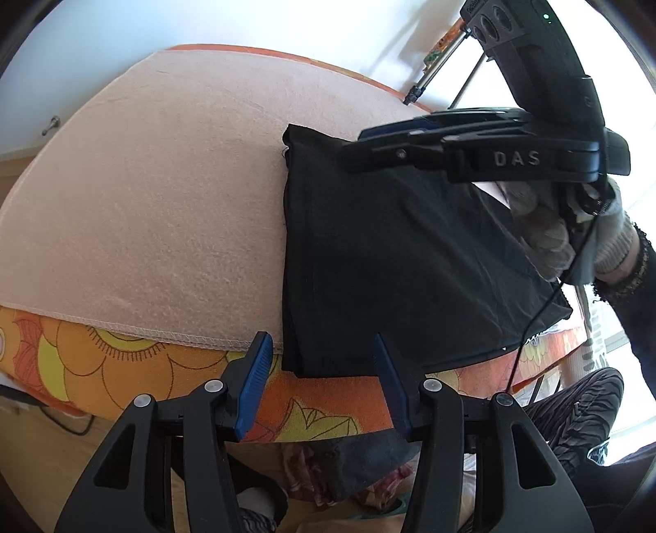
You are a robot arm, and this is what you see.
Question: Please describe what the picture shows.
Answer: The picture shows a folded black cloth item lying on a surface covered with a pale pink cloth and an orange floral fabric, with a gripper's blue-tipped jaws in the foreground and a gloved hand holding another black device at the right.

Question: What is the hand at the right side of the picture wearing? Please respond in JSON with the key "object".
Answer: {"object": "glove"}

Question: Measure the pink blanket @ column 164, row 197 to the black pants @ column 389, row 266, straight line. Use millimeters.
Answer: 165 mm

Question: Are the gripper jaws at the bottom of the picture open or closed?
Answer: The gripper jaws are open.

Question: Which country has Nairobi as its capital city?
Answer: Kenya

